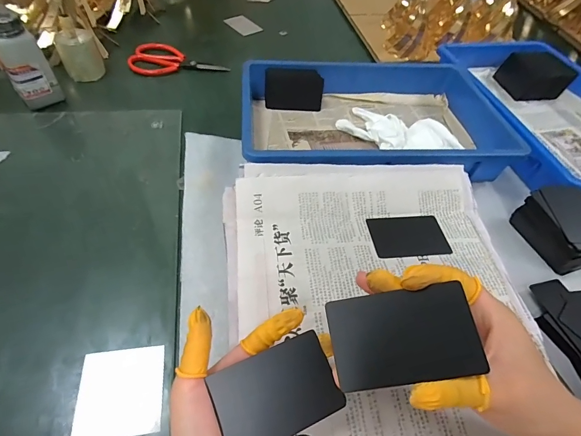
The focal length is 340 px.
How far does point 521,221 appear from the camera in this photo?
0.446m

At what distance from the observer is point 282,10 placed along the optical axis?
80.3 cm

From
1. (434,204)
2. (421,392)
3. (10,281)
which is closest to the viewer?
(421,392)

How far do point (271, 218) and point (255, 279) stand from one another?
0.076 meters

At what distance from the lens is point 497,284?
0.353m

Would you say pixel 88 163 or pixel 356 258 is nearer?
pixel 356 258

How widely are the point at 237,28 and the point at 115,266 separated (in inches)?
22.93

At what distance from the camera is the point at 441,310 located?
0.211 m

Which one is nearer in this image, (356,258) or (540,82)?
(356,258)

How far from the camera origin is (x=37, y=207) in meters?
0.384

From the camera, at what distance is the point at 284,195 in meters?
0.387

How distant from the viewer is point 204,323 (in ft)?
0.804

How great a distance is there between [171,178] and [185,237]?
0.328 ft

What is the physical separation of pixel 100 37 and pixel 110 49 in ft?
0.089

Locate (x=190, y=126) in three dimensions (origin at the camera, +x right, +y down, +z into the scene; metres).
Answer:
(-0.156, -0.142, 0.522)

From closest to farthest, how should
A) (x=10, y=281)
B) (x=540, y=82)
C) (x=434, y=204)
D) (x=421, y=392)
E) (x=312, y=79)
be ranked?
(x=421, y=392) → (x=10, y=281) → (x=434, y=204) → (x=312, y=79) → (x=540, y=82)

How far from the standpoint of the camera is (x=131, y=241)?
38.6 centimetres

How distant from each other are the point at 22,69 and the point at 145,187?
245mm

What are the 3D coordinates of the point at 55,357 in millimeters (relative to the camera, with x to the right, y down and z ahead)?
(-220, 130, 311)

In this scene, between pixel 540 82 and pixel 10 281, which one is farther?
pixel 540 82

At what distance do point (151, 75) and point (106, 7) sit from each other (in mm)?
197

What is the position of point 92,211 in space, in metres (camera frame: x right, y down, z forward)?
(-0.235, -0.008, 0.396)

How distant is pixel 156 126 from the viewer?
1.671 feet
